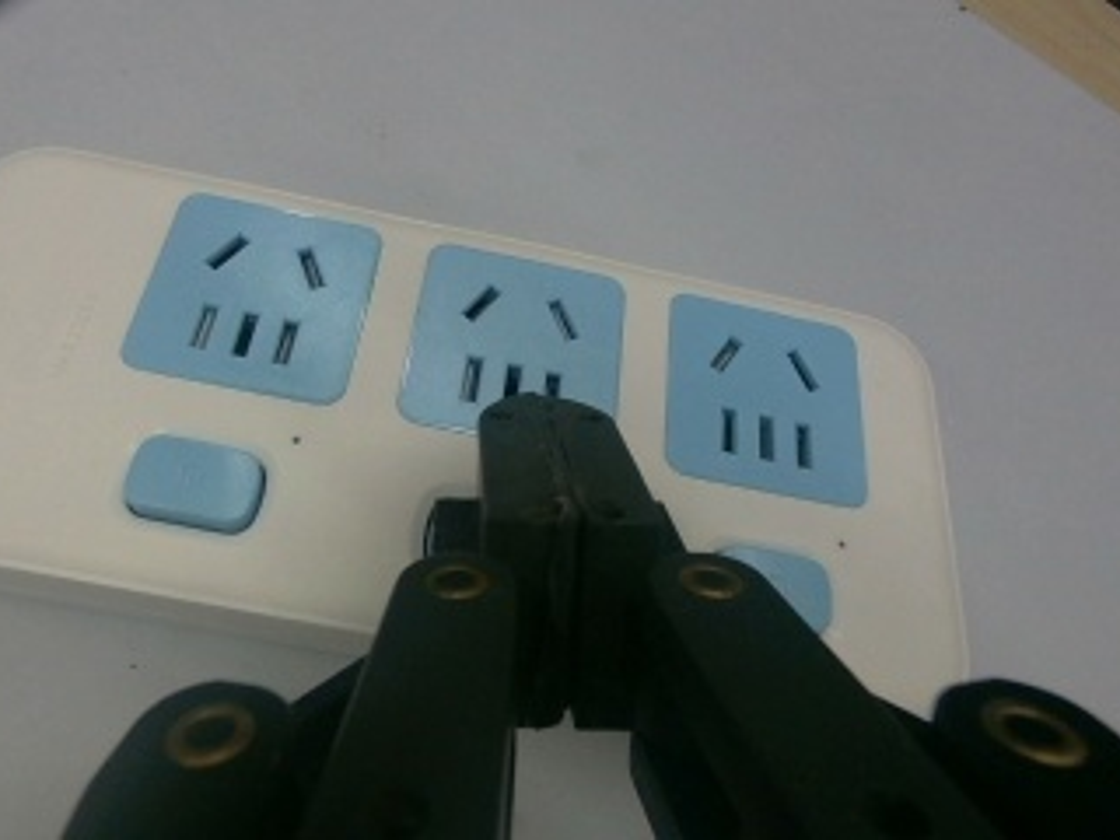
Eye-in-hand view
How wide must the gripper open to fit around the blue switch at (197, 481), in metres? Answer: 0.011 m
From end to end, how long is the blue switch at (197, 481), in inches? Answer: 0.7 in
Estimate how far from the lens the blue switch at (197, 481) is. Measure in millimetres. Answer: 105 mm
